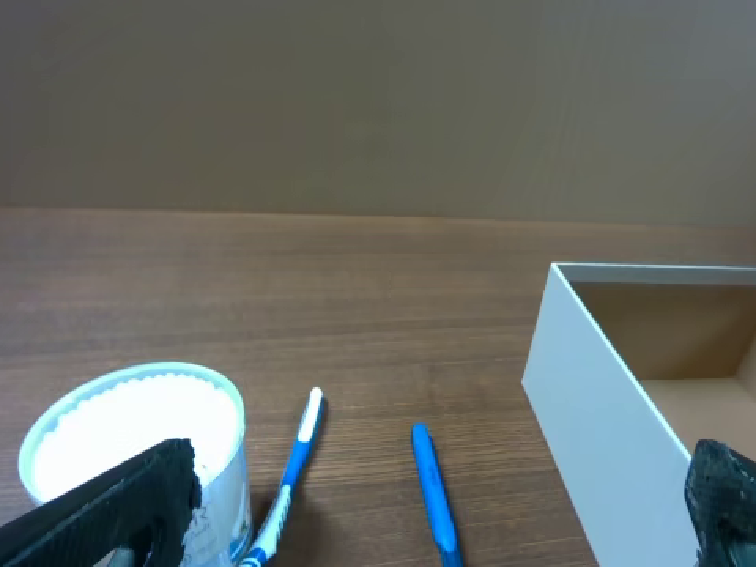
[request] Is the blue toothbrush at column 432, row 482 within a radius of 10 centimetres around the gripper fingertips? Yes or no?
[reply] No
